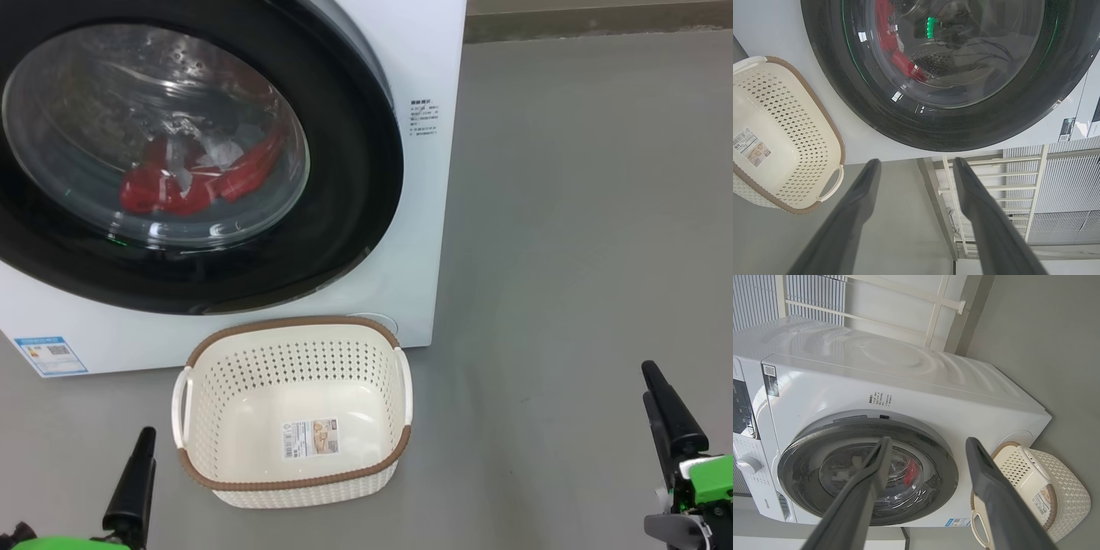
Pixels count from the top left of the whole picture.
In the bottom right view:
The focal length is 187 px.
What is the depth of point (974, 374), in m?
0.645
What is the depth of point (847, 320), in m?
1.242
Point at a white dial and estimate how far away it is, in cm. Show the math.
Location: (748, 464)
Opposite edges: (740, 457), (756, 472)
Size in pixels = √((756 − 740)² + (472 − 457)²) = 22 px
Actual size ≈ 5.5 cm
Distance = focal length × actual size ÷ size in pixels = 187 × 5.5 ÷ 22 = 46.8 cm
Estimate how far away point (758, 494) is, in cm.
57.6
